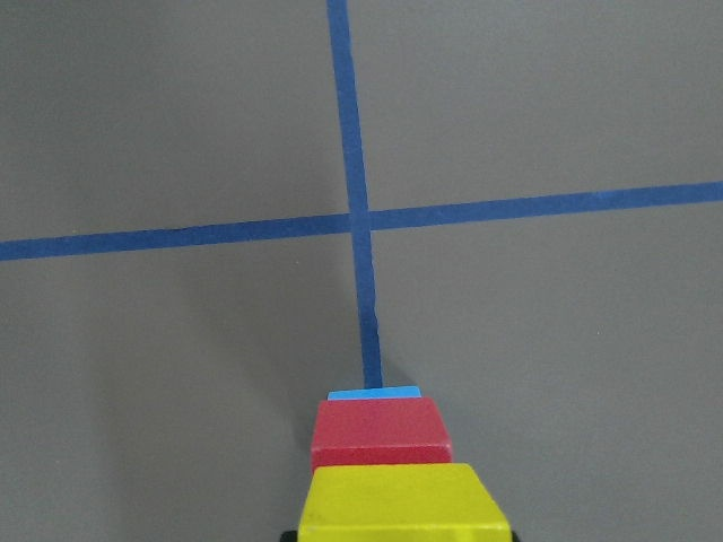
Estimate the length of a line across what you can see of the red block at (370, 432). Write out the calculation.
Real size ≈ 4.9 cm
Edges: (313, 436), (445, 427)
Size in the image = √((445 − 313)² + (436 − 427)²) = 132 px
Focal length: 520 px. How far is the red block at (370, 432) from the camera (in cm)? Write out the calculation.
Distance = focal length × real size ÷ size in the image = 520 × 4.9 ÷ 132 = 19.3 cm
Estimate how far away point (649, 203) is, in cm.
27.0
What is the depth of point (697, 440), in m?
0.28
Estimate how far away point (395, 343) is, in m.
0.28
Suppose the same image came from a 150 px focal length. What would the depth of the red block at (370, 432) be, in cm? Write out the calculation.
Distance = focal length × real size ÷ size in the image = 150 × 4.9 ÷ 132 = 5.6 cm
